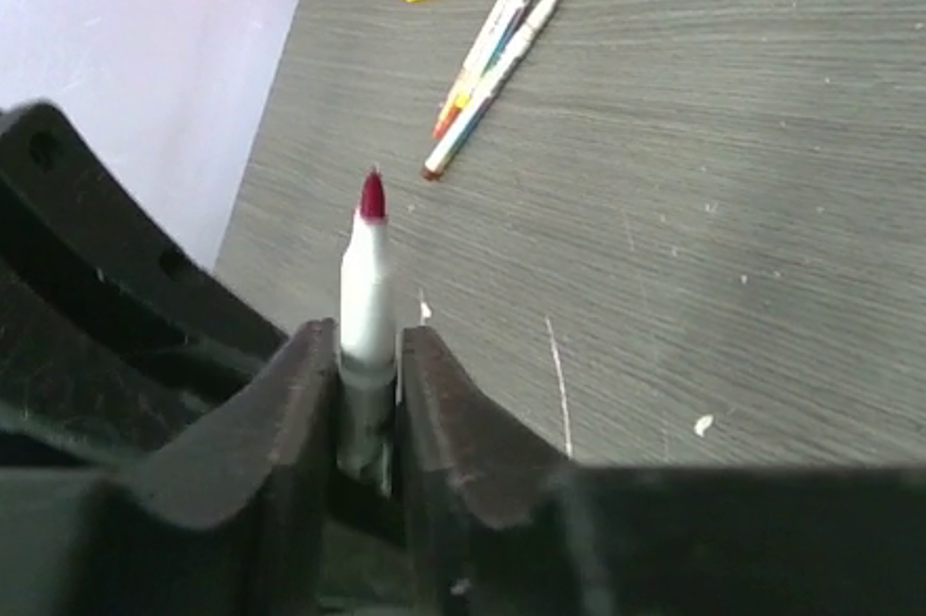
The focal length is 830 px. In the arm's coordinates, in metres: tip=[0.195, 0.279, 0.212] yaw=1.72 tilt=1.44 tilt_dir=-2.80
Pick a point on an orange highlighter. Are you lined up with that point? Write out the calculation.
Orange highlighter: at (495, 24)
Where the gripper would land if lowered straight down: (903, 467)
Error right in the picture ≈ -0.139 m
Error up in the picture ≈ 0.267 m
Picture right, in the arm's axes = (cos(yaw), sin(yaw)) = (cos(1.72), sin(1.72)) = (-0.149, 0.989)
Picture up, in the arm's axes = (-sin(yaw), cos(yaw)) = (-0.989, -0.149)
Move = error right × picture right + error up × picture up = -0.139 × (-0.149, 0.989) + 0.267 × (-0.989, -0.149) = (-0.243, -0.177) m
New position = tip + move = (0.195, 0.279) + (-0.243, -0.177) = (-0.048, 0.102) m
Length of the move = √((-0.243)² + (-0.177)²) = 0.301 m
Lined up (within 0.02 m)? 0.301 ≥ 0.02, so no
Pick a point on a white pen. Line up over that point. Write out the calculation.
White pen: at (369, 329)
Where the gripper would land if lowered straight down: (903, 467)
Error right in the picture ≈ 0.024 m (measured parallel to the ground, though from here the point appears left of the landing spot)
Error up in the picture ≈ -0.009 m (measured parallel to the ground, though from here the point appears above the landing spot)
Picture right, in the arm's axes = (cos(yaw), sin(yaw)) = (cos(1.72), sin(1.72)) = (-0.149, 0.989)
Picture up, in the arm's axes = (-sin(yaw), cos(yaw)) = (-0.989, -0.149)
Move = error right × picture right + error up × picture up = 0.024 × (-0.149, 0.989) + (-0.009) × (-0.989, -0.149) = (0.005, 0.025) m
New position = tip + move = (0.195, 0.279) + (0.005, 0.025) = (0.200, 0.304) m
Length of the move = √(0.005² + 0.025²) = 0.025 m
Lined up before the move (within 0.02 m)? 0.025 ≥ 0.02, so no
